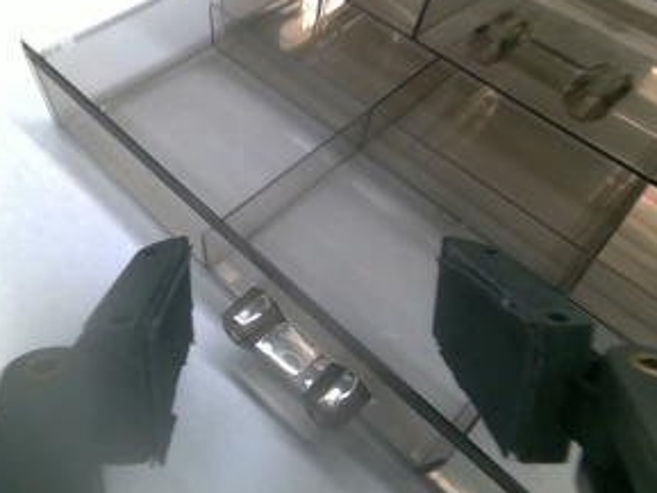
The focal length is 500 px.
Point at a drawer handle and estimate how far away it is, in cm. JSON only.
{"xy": [594, 85], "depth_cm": 10.6}
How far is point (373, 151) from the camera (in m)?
0.16
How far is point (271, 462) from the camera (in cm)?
11.0
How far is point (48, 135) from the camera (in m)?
0.16
